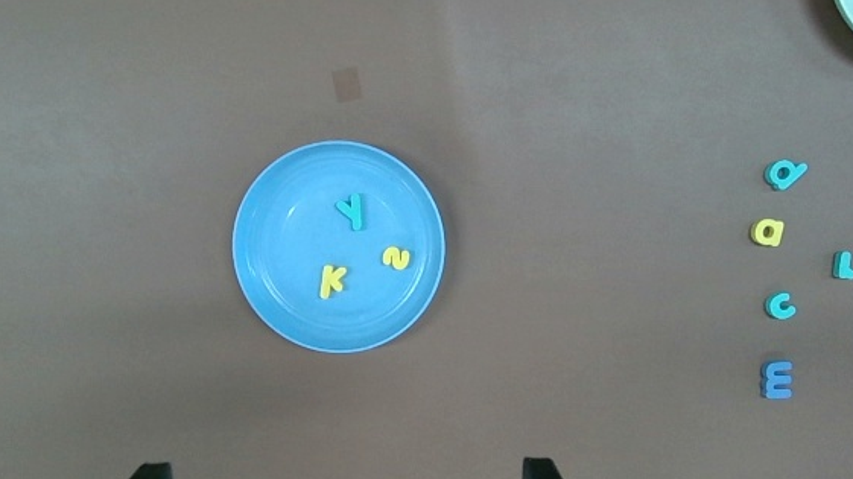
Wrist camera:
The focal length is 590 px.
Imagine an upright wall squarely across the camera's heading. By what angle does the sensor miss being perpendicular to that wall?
6 degrees

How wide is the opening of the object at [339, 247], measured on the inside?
187mm

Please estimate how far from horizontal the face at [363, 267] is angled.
1 degree

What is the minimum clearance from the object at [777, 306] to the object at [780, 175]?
95mm

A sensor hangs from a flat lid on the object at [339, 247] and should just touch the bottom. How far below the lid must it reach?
17mm

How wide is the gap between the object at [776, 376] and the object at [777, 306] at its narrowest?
42mm

